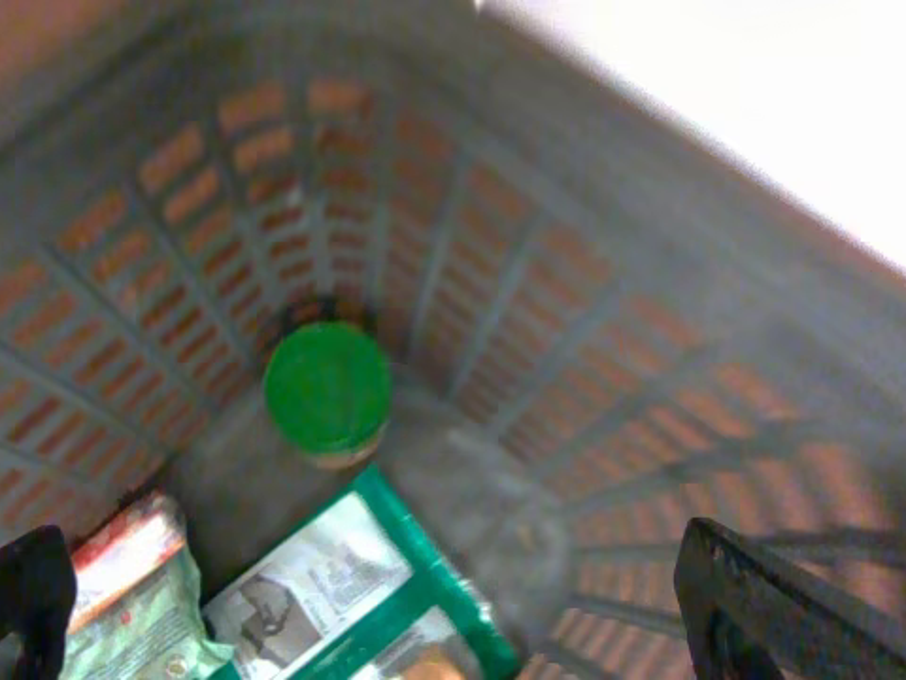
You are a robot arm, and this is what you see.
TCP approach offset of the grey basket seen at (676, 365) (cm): 12.6
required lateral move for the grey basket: right
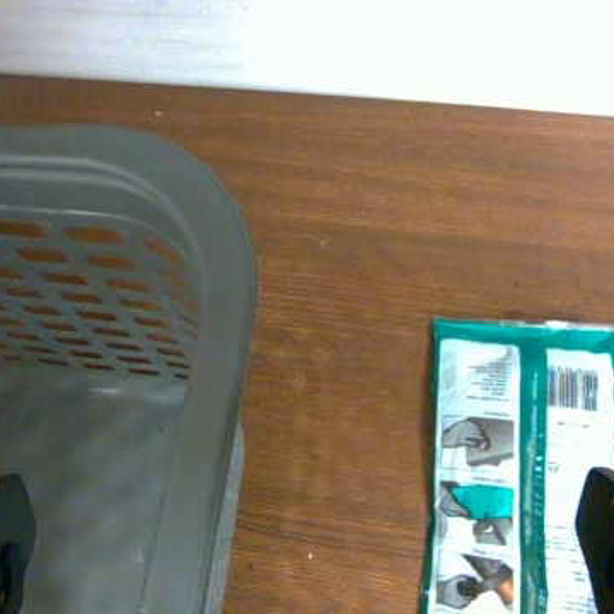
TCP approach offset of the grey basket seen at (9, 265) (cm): 18.3
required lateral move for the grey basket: left
